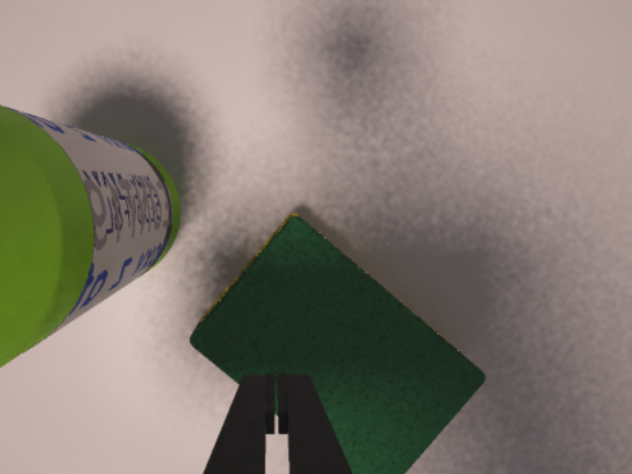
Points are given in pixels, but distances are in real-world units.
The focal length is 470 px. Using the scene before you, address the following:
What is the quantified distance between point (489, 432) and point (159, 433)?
139mm

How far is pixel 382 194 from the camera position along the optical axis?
0.637 feet

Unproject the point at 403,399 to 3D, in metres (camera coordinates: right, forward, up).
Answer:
(0.031, 0.178, -0.059)

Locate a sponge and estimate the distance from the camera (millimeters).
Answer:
[342,349], 174 millimeters

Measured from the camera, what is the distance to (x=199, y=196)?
0.615 feet

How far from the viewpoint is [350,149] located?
0.191 meters

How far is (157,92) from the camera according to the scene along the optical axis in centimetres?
18.2

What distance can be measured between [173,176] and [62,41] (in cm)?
6.9

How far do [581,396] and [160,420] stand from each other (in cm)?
17.8

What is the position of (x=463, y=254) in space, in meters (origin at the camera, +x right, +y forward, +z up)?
(0.061, 0.200, -0.007)

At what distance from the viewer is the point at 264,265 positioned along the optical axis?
16.8cm

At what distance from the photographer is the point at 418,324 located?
176mm

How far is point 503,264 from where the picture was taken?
0.663 ft

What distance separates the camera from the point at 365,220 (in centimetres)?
19.5

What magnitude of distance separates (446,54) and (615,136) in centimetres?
7.9
